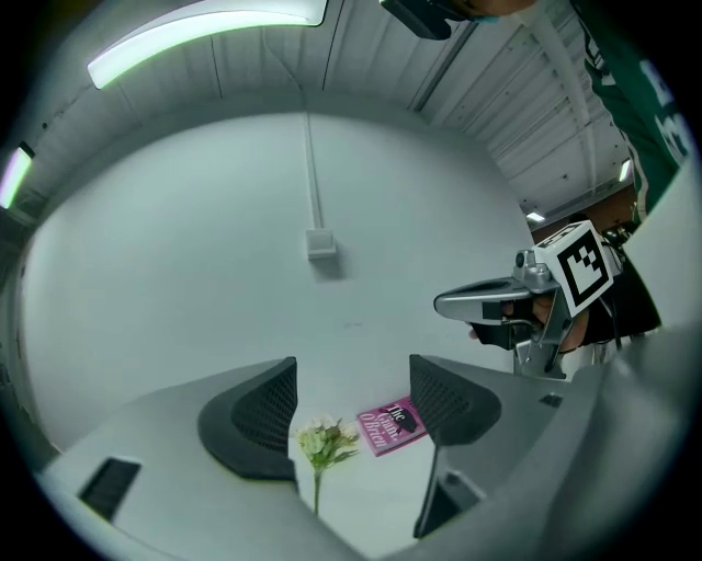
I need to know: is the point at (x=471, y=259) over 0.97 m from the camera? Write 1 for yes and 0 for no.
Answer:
0
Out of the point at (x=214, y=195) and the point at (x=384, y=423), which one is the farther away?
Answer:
It's the point at (x=214, y=195).
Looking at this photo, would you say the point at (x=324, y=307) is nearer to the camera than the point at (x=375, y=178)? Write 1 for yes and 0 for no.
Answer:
1
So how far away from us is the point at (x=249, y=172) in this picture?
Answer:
It's 0.506 m away.
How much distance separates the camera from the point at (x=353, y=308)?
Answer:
Estimated at 0.510 m.
